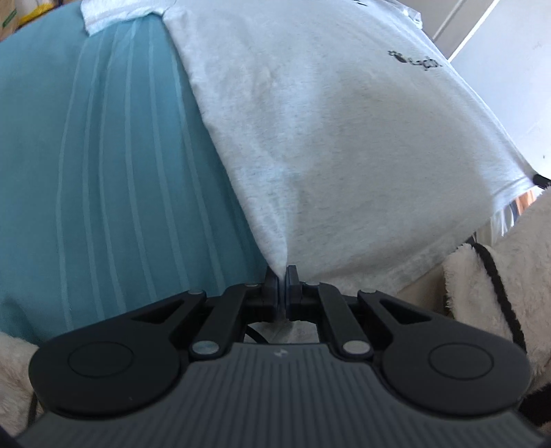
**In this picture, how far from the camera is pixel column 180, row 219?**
Along the camera's viewing axis, pixel column 180, row 219 is 153 mm out.

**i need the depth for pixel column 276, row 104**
The distance from the camera to pixel column 276, row 104 is 188 mm.

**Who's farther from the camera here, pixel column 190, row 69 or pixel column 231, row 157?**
Checking pixel column 190, row 69 against pixel column 231, row 157, the farther from the camera turns out to be pixel column 190, row 69.

